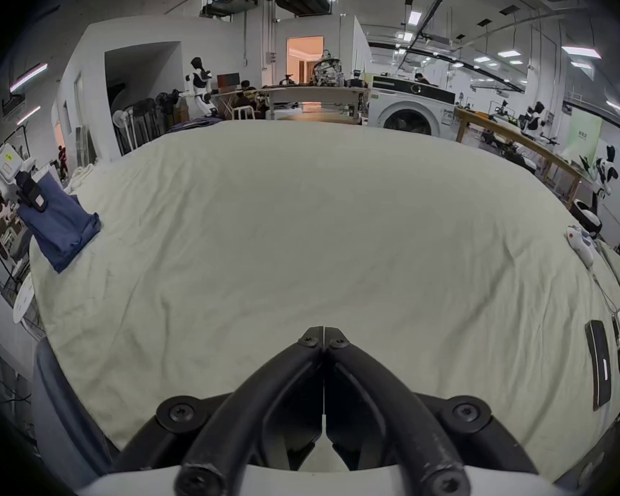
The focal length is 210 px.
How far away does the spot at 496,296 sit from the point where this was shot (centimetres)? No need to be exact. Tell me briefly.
I'd estimate 18 cm.
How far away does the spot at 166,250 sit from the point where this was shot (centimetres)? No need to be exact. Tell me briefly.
I'd estimate 25 cm.
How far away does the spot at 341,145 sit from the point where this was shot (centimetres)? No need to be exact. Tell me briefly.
I'd estimate 55 cm.
